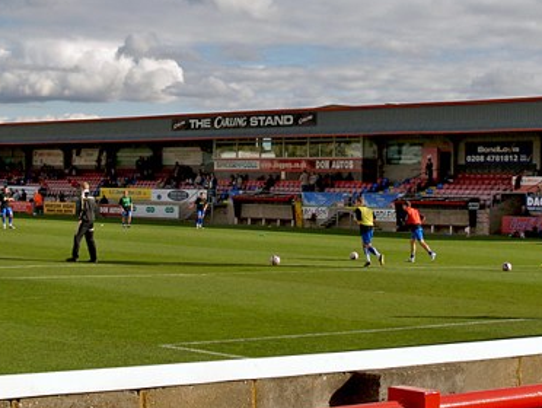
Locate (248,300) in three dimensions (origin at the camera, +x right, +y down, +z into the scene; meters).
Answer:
(-0.39, 1.67, 20.82)

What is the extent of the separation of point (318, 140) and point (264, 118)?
169 inches

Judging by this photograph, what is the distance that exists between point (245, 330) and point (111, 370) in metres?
11.5

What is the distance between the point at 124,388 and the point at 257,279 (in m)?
20.7

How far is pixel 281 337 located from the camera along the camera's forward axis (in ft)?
52.4

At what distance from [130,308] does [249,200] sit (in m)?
49.7

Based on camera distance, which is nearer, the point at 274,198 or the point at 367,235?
the point at 367,235

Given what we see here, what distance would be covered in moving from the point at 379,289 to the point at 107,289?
5.37 metres

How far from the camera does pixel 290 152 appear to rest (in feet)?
243

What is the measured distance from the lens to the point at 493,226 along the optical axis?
189 ft

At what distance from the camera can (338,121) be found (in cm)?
7079

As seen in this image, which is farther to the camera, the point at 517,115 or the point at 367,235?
the point at 517,115

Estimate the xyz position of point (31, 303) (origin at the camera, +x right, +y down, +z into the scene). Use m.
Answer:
(-3.90, 1.62, 19.69)

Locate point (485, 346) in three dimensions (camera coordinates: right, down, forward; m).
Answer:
(1.12, 0.74, 6.20)

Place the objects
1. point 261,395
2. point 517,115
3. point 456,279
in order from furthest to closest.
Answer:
1. point 517,115
2. point 456,279
3. point 261,395

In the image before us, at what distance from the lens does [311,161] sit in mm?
72701

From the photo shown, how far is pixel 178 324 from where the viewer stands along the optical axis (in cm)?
1726

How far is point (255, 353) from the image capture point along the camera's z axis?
46.9 feet

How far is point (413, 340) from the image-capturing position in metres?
15.8

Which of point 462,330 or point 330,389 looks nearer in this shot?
point 330,389

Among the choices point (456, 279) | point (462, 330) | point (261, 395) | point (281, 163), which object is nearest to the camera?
point (261, 395)

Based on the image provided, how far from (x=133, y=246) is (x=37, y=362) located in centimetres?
2353

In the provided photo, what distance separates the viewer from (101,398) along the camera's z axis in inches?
194
